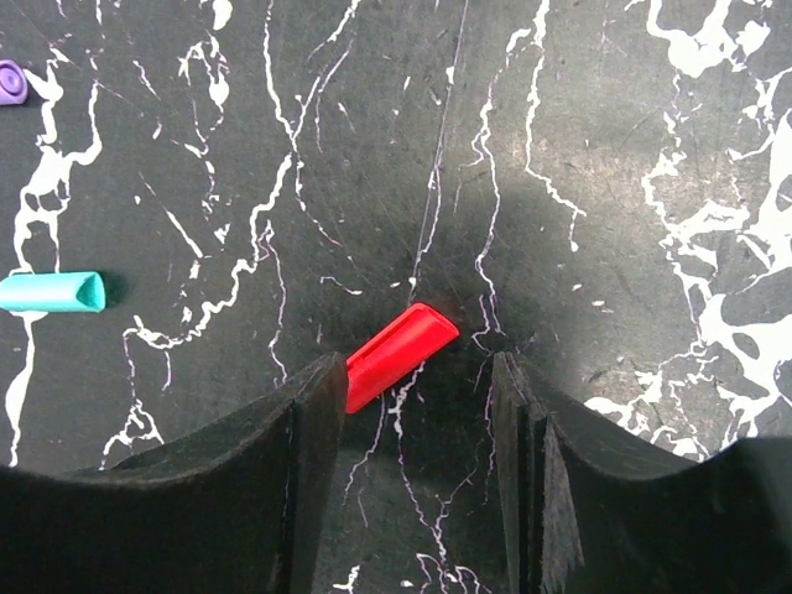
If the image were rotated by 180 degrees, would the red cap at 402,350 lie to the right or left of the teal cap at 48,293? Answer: left
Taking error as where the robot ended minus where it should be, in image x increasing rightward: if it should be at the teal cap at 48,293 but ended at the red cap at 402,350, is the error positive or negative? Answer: positive
